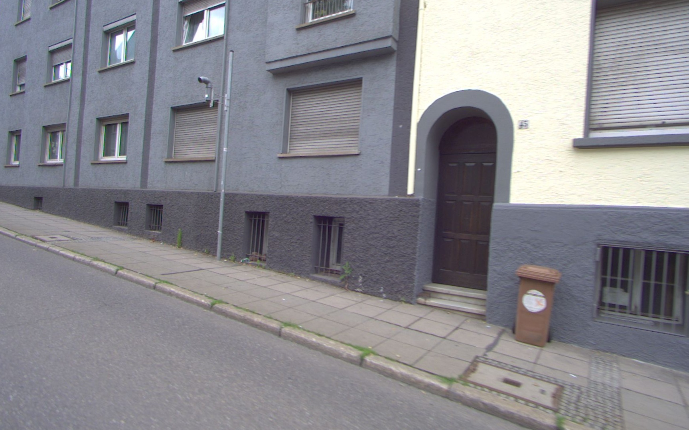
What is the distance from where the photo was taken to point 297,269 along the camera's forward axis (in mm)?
7345

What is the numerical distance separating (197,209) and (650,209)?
27.2ft

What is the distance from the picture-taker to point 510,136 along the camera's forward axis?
5.47 meters

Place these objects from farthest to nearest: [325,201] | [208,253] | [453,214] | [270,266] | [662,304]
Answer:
[208,253] → [270,266] → [325,201] → [453,214] → [662,304]

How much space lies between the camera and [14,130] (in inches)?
601

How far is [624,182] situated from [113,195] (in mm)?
11691

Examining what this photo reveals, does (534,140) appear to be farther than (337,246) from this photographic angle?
No

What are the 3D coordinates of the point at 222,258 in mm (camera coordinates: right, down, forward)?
(-2596, 882, 8459)

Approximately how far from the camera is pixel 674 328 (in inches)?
182

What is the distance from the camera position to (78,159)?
40.5 feet

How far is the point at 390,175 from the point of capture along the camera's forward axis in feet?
21.2

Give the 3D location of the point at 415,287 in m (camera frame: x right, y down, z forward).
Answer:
(1.11, 1.09, 6.05)

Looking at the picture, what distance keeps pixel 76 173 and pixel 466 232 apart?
470 inches

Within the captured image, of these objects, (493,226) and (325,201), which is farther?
(325,201)

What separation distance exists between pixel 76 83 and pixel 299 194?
9788 millimetres

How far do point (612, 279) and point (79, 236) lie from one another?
10803mm

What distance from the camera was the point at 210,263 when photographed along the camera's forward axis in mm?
8077

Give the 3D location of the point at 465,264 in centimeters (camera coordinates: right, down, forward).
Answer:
(195, 78, 630)

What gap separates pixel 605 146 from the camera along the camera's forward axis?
476 centimetres

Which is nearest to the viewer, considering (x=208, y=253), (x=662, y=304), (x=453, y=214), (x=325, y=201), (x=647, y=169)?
(x=647, y=169)

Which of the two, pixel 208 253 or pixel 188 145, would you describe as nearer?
pixel 208 253

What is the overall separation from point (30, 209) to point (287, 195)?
11622mm

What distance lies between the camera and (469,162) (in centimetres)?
628
